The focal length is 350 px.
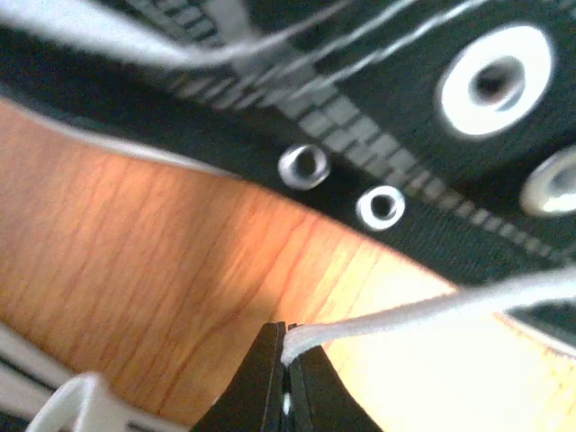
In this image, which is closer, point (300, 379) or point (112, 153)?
point (300, 379)

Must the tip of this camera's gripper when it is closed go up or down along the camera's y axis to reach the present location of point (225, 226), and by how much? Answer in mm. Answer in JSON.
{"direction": "up", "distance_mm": 32}

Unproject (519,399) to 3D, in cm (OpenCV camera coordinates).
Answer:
(7.5, 5.8, 11.1)

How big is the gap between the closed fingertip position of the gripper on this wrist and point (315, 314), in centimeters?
1.4

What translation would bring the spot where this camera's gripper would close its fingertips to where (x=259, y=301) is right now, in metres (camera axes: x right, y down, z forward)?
(-0.008, -0.009, 0.009)

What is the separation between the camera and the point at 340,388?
0.199ft

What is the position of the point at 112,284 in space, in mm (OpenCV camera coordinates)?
(-50, 19, 102)

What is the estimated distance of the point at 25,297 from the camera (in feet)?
0.332

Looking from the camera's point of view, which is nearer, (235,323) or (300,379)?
(300,379)

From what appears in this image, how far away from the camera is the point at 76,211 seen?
0.099 m

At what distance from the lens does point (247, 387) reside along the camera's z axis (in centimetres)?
6.1

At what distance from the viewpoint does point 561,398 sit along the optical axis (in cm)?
11.2

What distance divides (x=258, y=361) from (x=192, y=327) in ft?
0.132

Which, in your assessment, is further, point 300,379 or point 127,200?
point 127,200

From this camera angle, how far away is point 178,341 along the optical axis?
104 millimetres

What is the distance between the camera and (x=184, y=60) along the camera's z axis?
93mm

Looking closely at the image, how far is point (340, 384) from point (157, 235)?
0.215 feet

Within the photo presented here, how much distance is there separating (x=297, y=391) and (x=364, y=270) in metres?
0.049

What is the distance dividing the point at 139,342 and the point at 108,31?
8.7 centimetres

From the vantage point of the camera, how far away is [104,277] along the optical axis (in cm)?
10.2

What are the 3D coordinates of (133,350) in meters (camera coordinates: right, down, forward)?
(-0.045, 0.040, 0.104)

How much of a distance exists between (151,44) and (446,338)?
0.120 m

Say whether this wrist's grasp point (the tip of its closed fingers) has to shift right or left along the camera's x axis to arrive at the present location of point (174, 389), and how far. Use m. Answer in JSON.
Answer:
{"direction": "left", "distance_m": 0.034}

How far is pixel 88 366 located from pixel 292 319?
0.206 feet

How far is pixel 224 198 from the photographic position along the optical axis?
0.330 feet
